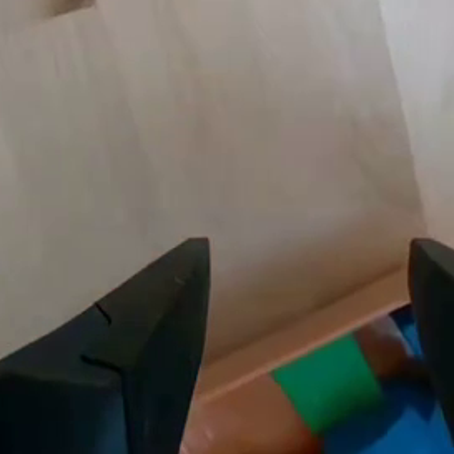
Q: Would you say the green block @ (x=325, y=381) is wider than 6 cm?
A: no
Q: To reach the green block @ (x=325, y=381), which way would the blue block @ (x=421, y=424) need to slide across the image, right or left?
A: left
